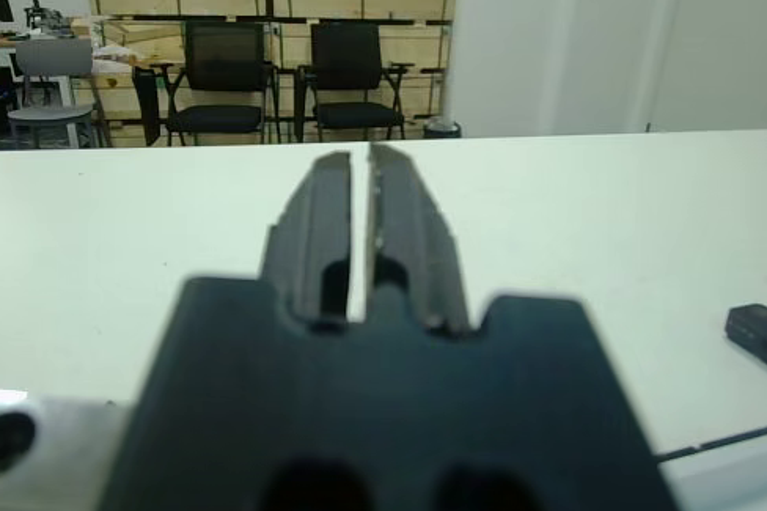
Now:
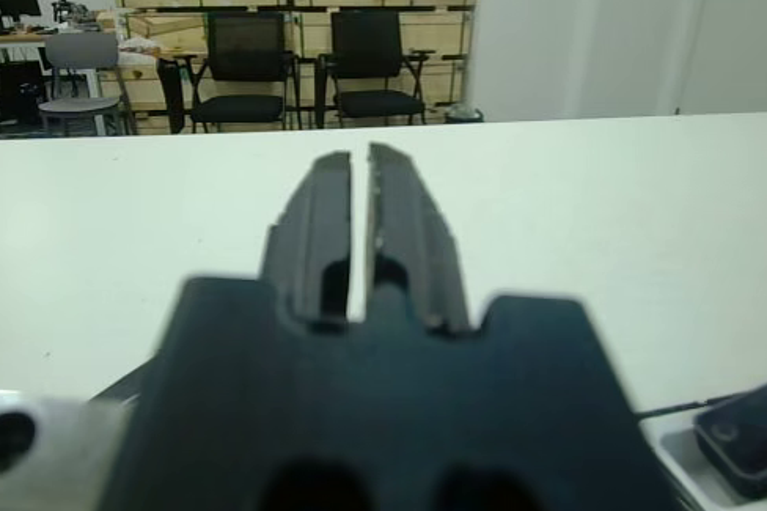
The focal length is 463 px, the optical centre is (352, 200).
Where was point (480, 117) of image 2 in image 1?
[458, 129]
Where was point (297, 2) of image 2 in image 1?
[277, 13]
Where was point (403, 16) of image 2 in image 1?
[382, 29]
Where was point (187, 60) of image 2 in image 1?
[164, 69]
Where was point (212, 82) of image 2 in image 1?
[189, 91]
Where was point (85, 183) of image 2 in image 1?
[48, 197]
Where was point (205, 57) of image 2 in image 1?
[182, 66]
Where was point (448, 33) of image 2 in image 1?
[427, 47]
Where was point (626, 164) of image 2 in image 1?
[606, 180]
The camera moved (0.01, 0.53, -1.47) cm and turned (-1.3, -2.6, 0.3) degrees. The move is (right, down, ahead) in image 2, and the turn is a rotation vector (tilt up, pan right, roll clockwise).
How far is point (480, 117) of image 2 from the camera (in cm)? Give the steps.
Same point in image 1: (458, 129)
Lens distortion: small
With the camera's turn undone = (458, 129) rotated by (1.3, 2.6, -0.3) degrees = (480, 117)
Disparity in x = 480 - 480 = 0 px, too small to triangulate
Depth by eye ~ 259.5 cm
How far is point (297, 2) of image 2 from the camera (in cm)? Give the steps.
Same point in image 1: (277, 13)
Lens distortion: small
With the camera's turn undone = (277, 13) rotated by (1.3, 2.6, -0.3) degrees = (297, 2)
Disparity in x = 297 - 297 = 0 px, too small to triangulate
Depth by eye ~ 260.3 cm
